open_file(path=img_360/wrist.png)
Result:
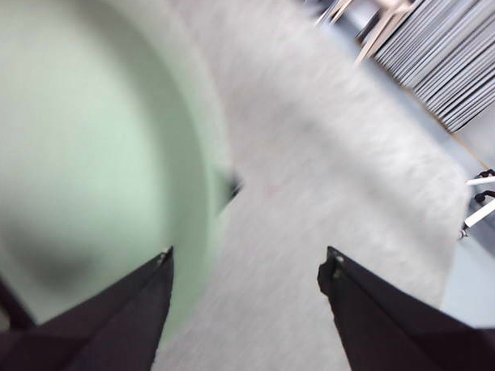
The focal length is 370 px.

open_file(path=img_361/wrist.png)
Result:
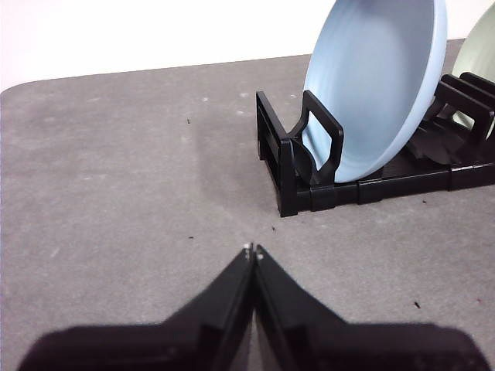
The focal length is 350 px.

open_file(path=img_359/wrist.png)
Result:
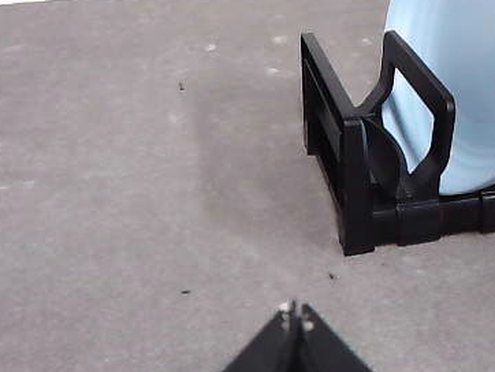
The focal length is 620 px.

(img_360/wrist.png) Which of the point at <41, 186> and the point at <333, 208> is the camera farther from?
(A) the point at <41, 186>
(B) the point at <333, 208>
B
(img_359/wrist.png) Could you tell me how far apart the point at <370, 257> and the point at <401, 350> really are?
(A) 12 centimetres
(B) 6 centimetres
B
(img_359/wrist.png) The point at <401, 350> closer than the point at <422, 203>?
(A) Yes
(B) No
A
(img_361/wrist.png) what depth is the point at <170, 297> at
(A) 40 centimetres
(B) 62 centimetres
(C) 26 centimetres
C
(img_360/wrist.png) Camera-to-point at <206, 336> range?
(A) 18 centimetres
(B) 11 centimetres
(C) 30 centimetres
C
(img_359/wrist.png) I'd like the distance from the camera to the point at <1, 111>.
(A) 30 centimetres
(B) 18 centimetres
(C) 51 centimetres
C
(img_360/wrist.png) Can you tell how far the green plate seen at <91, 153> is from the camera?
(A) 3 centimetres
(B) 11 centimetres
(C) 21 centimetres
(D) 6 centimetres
C
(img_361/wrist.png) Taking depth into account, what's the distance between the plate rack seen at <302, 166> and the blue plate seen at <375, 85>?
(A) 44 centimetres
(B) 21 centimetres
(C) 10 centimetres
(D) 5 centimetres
C
